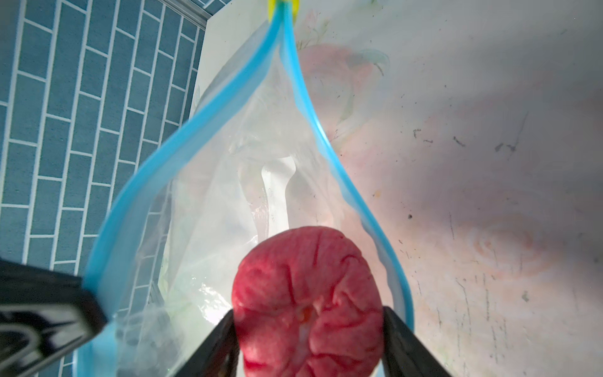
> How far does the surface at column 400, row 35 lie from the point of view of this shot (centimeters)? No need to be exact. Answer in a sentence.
The depth of the surface at column 400, row 35 is 19 centimeters.
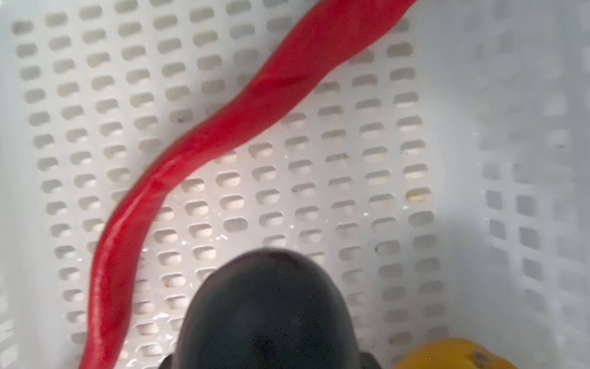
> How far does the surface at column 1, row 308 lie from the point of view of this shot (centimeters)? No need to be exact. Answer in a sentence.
The depth of the surface at column 1, row 308 is 16 centimeters.
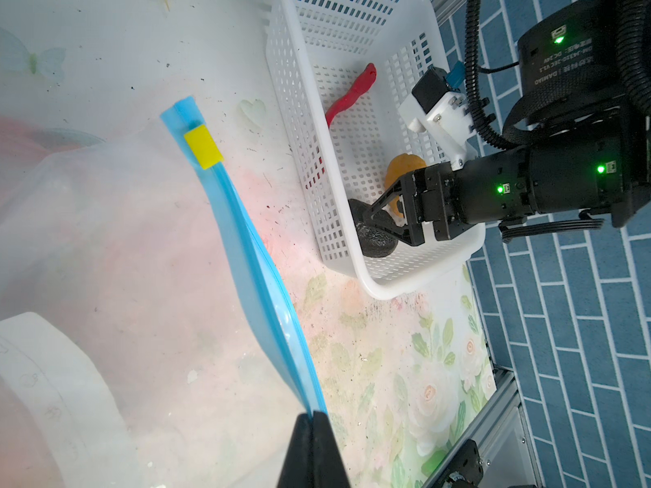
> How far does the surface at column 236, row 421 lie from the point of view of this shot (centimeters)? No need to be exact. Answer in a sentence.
The depth of the surface at column 236, row 421 is 27 centimeters.
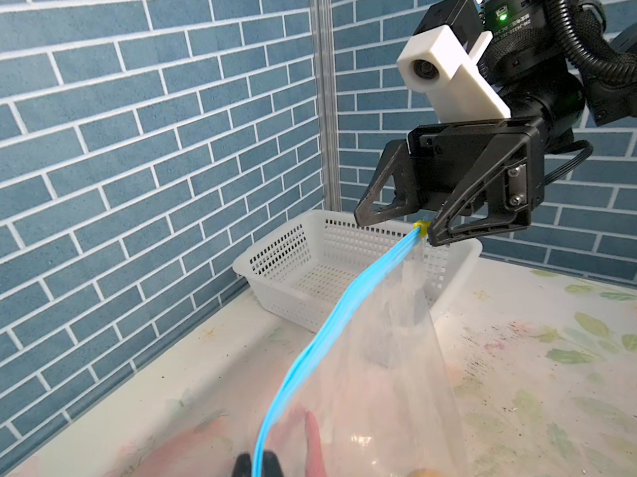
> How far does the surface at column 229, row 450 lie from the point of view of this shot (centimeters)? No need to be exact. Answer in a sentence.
The depth of the surface at column 229, row 450 is 41 centimeters.
